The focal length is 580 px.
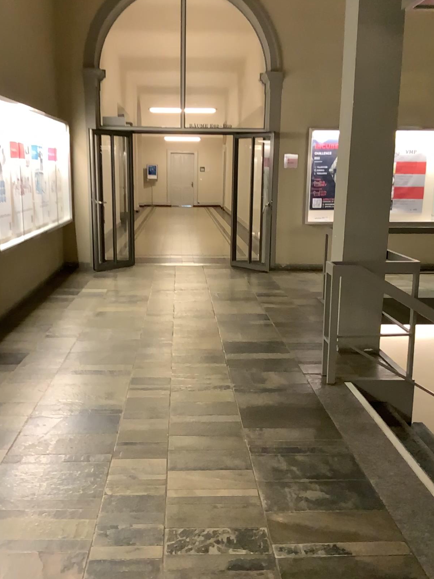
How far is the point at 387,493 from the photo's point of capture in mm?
2868

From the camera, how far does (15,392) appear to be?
3997mm

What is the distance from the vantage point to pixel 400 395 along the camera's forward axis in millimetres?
4387

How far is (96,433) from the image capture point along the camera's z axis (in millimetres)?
3427

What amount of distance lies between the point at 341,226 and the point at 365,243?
229 mm

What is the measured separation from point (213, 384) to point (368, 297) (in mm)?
1321

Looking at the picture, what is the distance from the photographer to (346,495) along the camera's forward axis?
2.84m

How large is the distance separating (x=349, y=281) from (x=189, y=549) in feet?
7.94

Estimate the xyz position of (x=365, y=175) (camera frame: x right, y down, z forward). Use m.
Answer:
(1.16, -0.89, 4.53)

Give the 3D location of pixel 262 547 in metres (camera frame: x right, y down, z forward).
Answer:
(0.19, 1.08, 2.43)

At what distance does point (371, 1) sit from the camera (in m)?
3.98

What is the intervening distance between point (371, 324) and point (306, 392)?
81 centimetres

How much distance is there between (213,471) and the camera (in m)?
3.04

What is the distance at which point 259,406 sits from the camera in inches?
153

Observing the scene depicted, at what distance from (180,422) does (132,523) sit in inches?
42.5

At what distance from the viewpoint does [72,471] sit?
298cm

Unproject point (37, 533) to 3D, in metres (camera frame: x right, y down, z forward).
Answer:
(-0.77, 1.05, 2.47)
